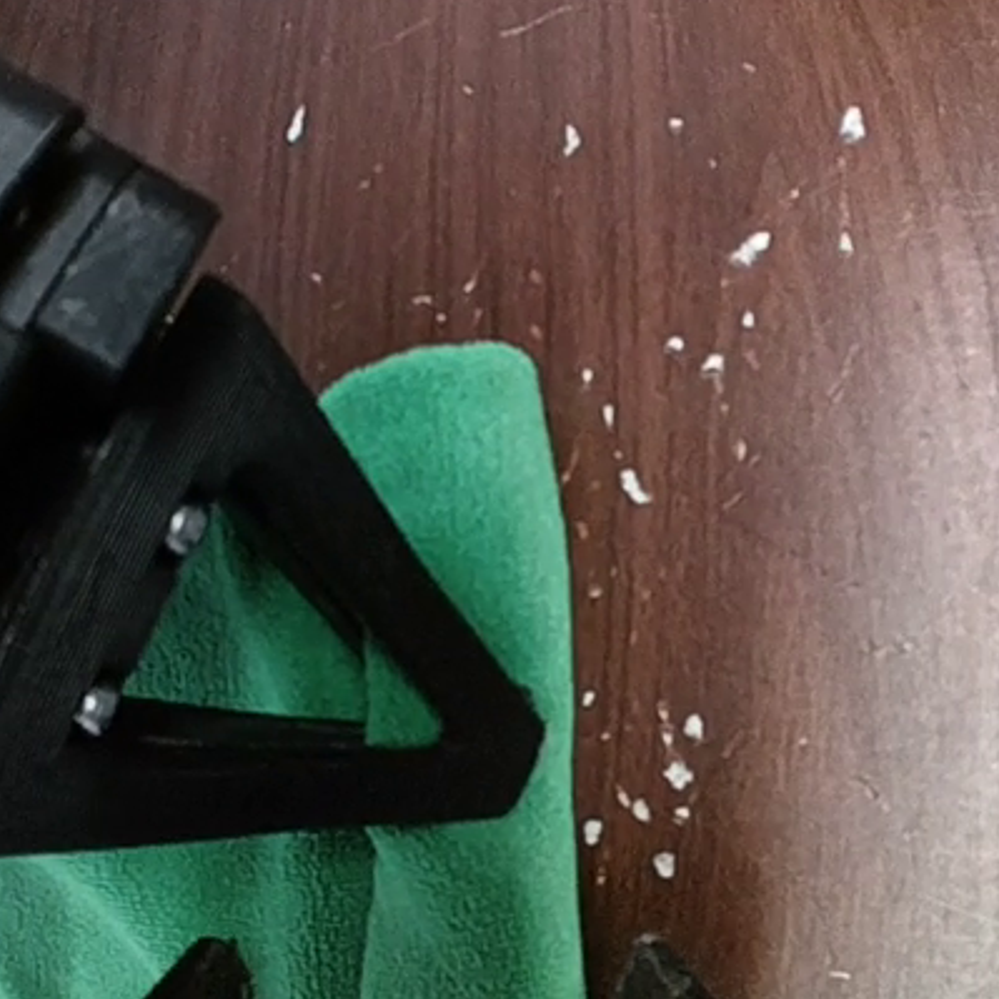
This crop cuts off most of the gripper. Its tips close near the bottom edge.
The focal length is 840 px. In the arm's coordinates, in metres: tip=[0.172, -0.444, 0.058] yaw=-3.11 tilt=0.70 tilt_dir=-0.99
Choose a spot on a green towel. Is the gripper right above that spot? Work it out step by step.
Green towel: pixel (411, 955)
Going straight down, the gripper lands at: (501, 928)
Offset right in the picture: about -0.013 m
Offset up in the picture: about -0.005 m
Picture right, in the arm's axes = (cos(yaw), sin(yaw)) = (cos(-3.11), sin(-3.11)) = (-1.000, -0.032)
Picture up, in the arm's axes = (-sin(yaw), cos(yaw)) = (0.032, -1.000)
Move = offset right * picture right + offset up * picture up = -0.013 * (-1.000, -0.032) + (-0.005) * (0.032, -1.000) = (0.013, 0.005) m
Goal = tip + move = (0.172, -0.444) + (0.013, 0.005) = (0.185, -0.439) m
Length of the move = sqrt(0.013^2 + 0.005^2) = 0.014 m
Lined up (within 0.02 m)? 0.014 < 0.02, so yes
